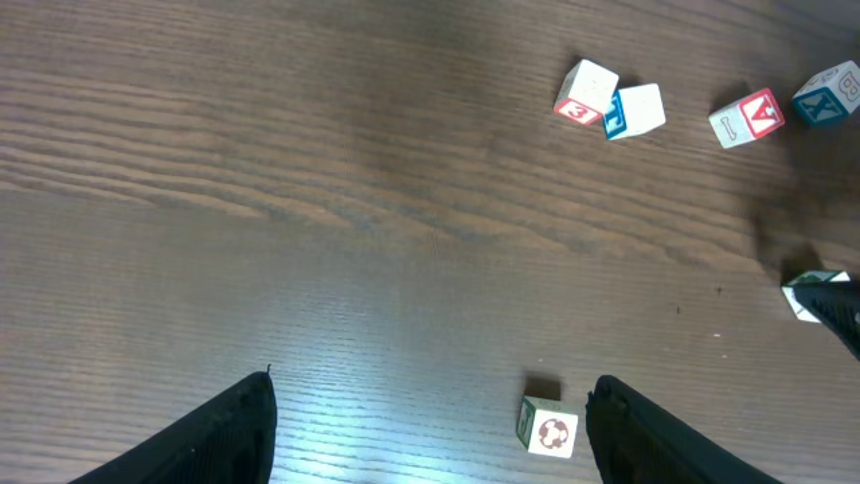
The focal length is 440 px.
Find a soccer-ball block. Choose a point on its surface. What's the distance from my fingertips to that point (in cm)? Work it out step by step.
Where the fingertips would meet: pixel (429, 397), depth ~ 9.5 cm
Soccer-ball block: pixel (547, 422), depth ~ 28.9 cm
Forward = object depth - fingertip depth = 28.9 - 9.5 = 19.4 cm
Right of the fingertips ~ 7.7 cm
Down from the fingertips ~ 8.6 cm
Distance = sqrt(forward**2 + right**2 + down**2) = sqrt(19.4**2 + 7.7**2 + 8.6**2) = 22.6 cm
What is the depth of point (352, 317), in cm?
30.9
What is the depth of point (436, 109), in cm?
32.0
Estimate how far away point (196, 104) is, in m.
0.30
